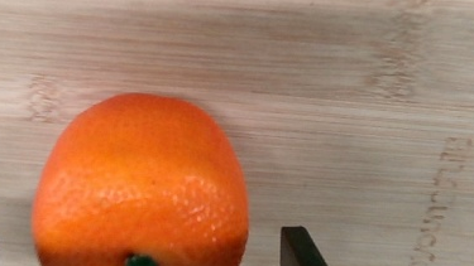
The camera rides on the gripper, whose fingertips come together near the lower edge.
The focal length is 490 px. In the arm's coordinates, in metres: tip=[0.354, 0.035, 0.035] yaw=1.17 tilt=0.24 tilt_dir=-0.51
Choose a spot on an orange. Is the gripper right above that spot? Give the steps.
Orange: pixel (140, 207)
Where the gripper would land: (141, 260)
Gap right in the picture ≈ 0.003 m
Gap up in the picture ≈ 0.037 m
Picture right, in the arm's axes = (cos(yaw), sin(yaw)) = (cos(1.17), sin(1.17)) = (0.390, 0.921)
Picture up, in the arm's axes = (-sin(yaw), cos(yaw)) = (-0.921, 0.390)
Move = gap right * picture right + gap up * picture up = 0.003 * (0.390, 0.921) + 0.037 * (-0.921, 0.390) = (-0.033, 0.017) m
New position = tip + move = (0.354, 0.035) + (-0.033, 0.017) = (0.321, 0.052) m
Length of the move = sqrt((-0.033)^2 + 0.017^2) = 0.037 m
Lined up (within 0.02 m)? 0.037 >= 0.02, so no
